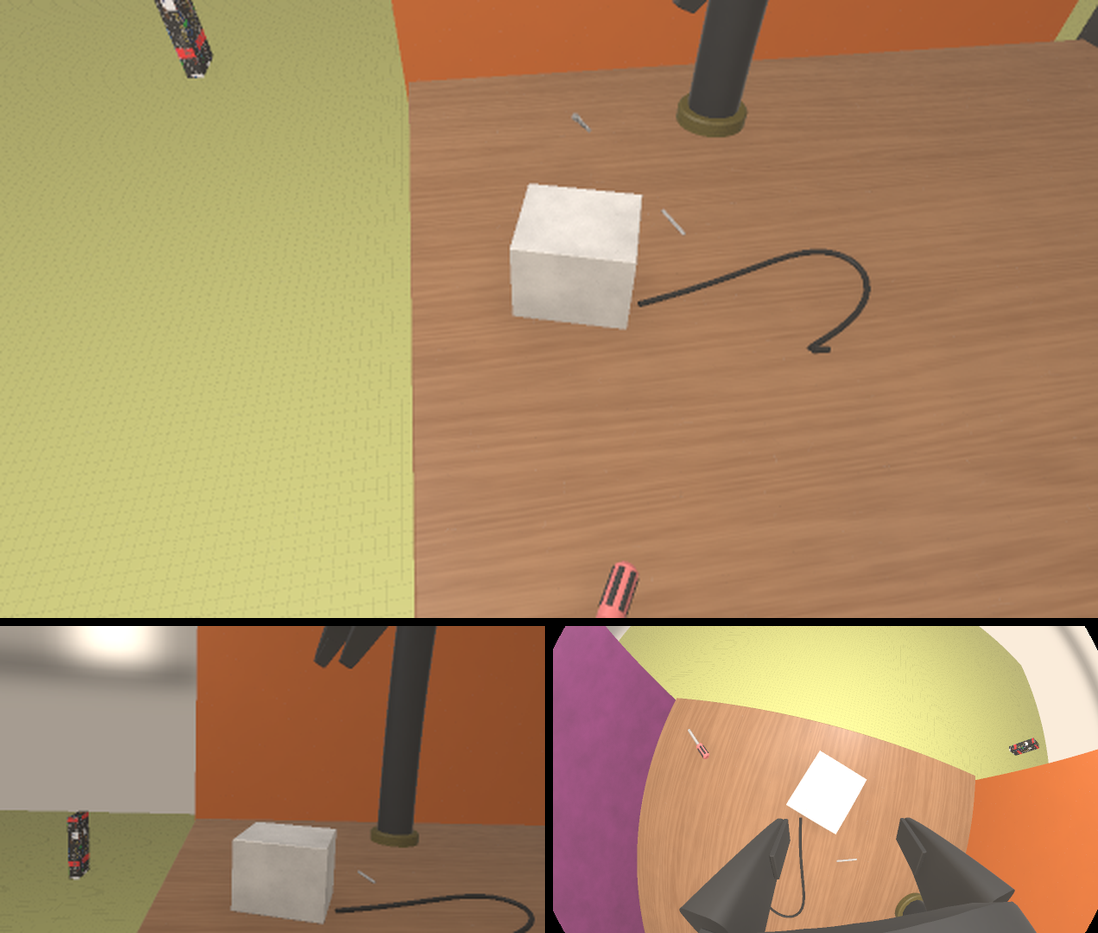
> Using depth, how far is the screwdriver located at 700,746 from the box located at 827,792?
[A] 144.9 cm
[B] 14.0 cm
[C] 66.5 cm
[D] 30.5 cm
D
> distance from camera to the box located at 827,792?
[A] 46.4 cm
[B] 30.6 cm
[C] 70.3 cm
B
> In this picture, how far from the camera is the screwdriver located at 700,746?
[A] 76.8 cm
[B] 35.5 cm
[C] 359.6 cm
[D] 166.2 cm
B
> Quick check: how far is the surface at 985,848 from the surface at 901,857?
[A] 11.0 cm
[B] 6.7 cm
[C] 30.2 cm
[D] 18.2 cm
C
> Which one is farther, camera-wise: the surface at 776,640 or the surface at 901,857?
[A] the surface at 901,857
[B] the surface at 776,640
B
> Is the surface at 966,805 less than 65 cm away from where the picture was taken?
[A] No
[B] Yes
B
> camera to the surface at 678,806 distance pls
[A] 34.6 cm
[B] 18.4 cm
A
> Q: distance between the surface at 966,805 and the surface at 678,806?
[A] 75.4 cm
[B] 146.4 cm
A
